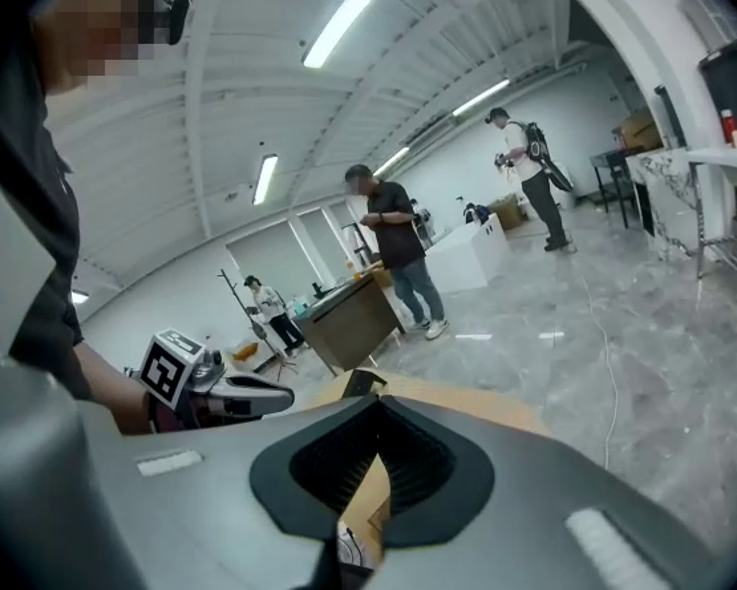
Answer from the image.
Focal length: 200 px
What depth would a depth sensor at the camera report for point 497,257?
2.26 metres.
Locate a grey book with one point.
No grey book in view.
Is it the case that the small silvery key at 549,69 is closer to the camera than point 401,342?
Not found.
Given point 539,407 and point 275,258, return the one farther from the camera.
Point 275,258.
